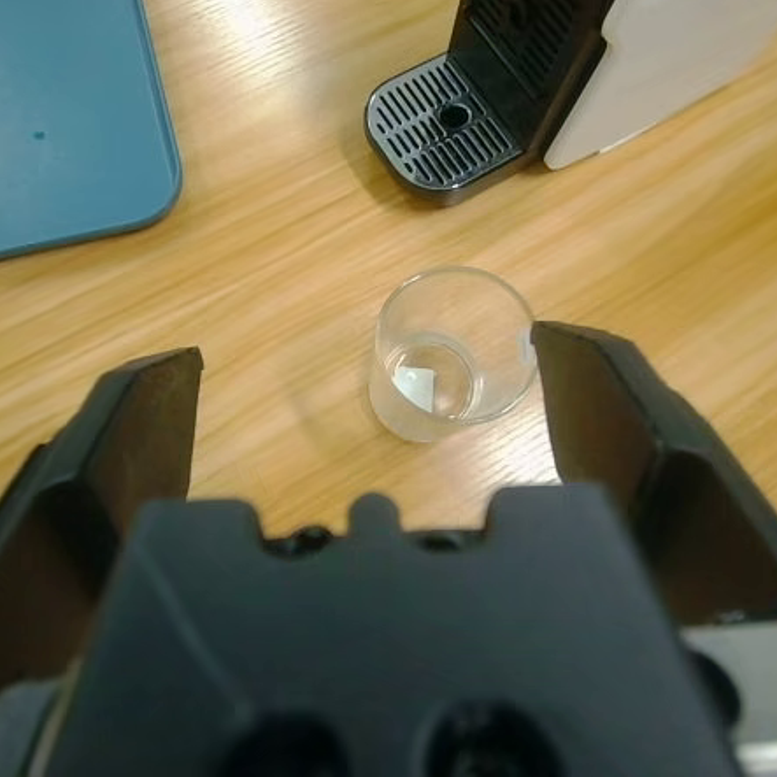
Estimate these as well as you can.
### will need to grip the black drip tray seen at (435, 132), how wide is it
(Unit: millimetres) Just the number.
71

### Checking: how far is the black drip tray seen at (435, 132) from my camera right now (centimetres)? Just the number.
31.6

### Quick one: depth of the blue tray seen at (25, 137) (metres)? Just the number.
0.318

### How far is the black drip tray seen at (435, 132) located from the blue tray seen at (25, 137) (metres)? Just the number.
0.252

